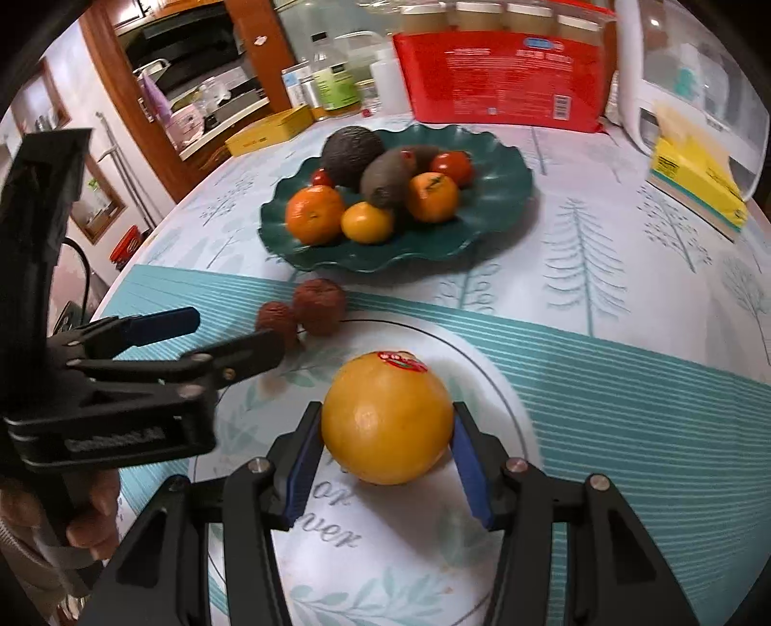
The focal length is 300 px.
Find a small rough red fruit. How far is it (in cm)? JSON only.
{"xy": [319, 298], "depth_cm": 16.1}
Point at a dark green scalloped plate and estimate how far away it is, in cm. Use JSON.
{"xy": [494, 203], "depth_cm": 19.6}
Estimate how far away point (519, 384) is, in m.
0.136
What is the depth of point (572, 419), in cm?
11.9
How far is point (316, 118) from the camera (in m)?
0.493
